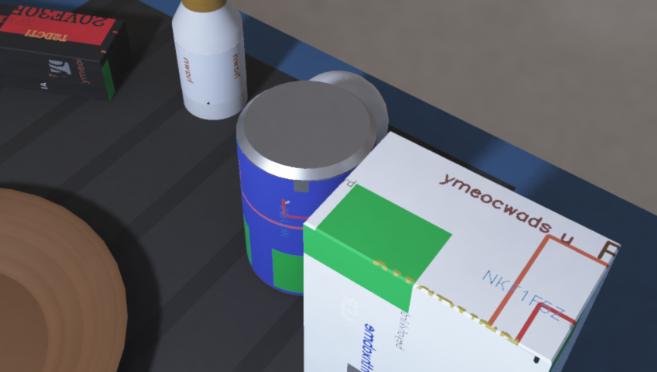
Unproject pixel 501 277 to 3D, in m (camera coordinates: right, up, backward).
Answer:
(0.063, -0.033, -0.294)

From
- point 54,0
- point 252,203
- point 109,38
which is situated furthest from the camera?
point 54,0

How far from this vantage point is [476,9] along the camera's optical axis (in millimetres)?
2112

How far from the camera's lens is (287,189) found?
40.7cm

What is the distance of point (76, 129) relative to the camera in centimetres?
57.0

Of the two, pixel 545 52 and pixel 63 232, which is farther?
pixel 545 52

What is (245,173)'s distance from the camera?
0.422 meters

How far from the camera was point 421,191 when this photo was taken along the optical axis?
0.321 metres

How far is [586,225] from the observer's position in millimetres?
523

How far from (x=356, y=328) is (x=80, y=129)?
12.37 inches

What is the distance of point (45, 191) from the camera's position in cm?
53.2

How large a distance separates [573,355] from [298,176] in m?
0.193

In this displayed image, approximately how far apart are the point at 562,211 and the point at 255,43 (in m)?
0.271

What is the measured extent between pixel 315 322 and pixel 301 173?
0.263 ft

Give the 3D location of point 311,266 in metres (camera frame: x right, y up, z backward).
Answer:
(-0.007, -0.032, -0.327)

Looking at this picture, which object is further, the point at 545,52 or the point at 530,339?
the point at 545,52

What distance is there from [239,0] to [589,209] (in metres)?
1.712

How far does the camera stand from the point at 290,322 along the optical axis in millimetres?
469

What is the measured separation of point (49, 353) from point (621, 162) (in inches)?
60.47

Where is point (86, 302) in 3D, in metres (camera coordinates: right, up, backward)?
(-0.137, -0.066, -0.459)

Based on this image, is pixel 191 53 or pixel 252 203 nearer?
pixel 252 203

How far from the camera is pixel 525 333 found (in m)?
0.279

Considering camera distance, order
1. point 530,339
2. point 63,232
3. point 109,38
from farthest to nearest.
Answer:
point 109,38
point 63,232
point 530,339
